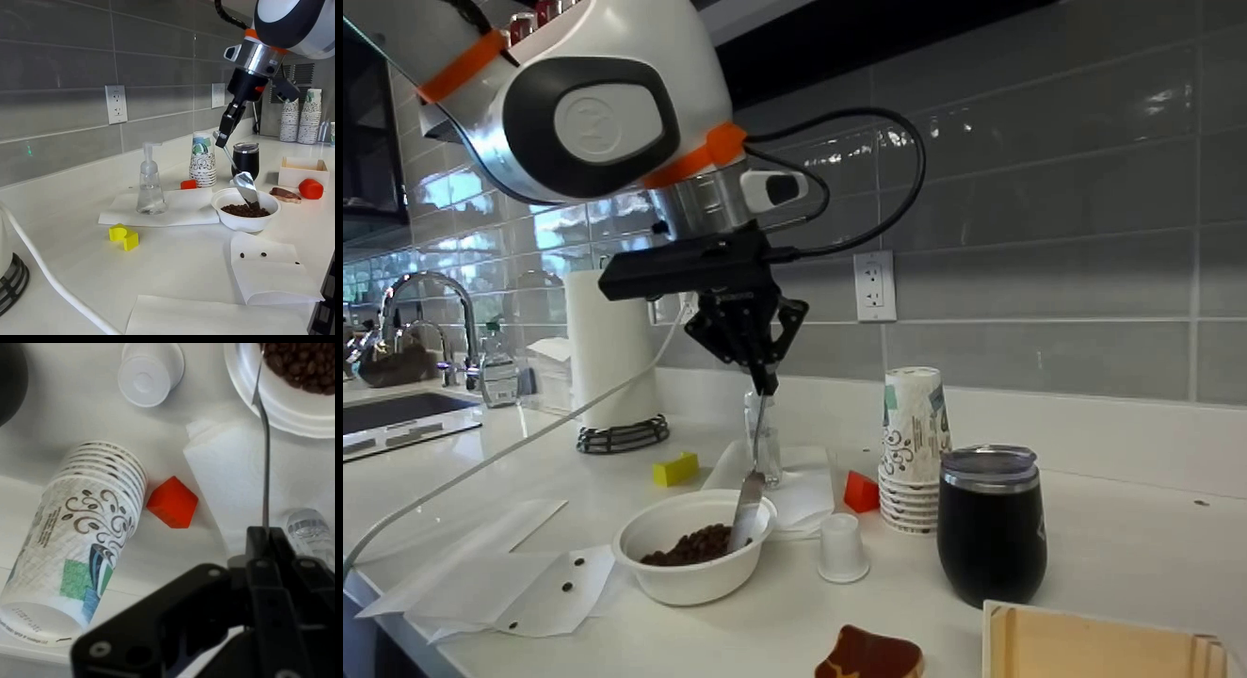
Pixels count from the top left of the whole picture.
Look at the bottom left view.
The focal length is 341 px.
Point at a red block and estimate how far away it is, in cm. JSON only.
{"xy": [172, 502], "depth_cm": 34.6}
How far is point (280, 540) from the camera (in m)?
0.152
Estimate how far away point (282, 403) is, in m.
0.281
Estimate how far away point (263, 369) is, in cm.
26.9
